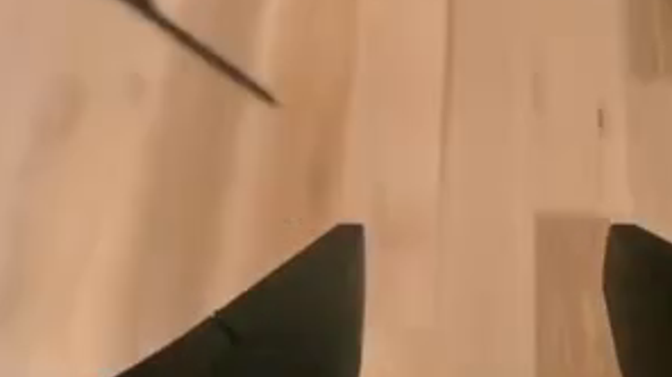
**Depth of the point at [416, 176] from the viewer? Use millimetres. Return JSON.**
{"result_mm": 329}

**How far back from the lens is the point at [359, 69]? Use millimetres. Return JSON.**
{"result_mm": 345}

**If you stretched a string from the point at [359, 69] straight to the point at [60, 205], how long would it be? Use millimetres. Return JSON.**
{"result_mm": 140}

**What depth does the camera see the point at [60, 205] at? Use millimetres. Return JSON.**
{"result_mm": 320}

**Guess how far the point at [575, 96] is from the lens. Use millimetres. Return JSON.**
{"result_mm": 344}

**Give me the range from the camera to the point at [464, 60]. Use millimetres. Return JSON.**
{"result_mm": 348}

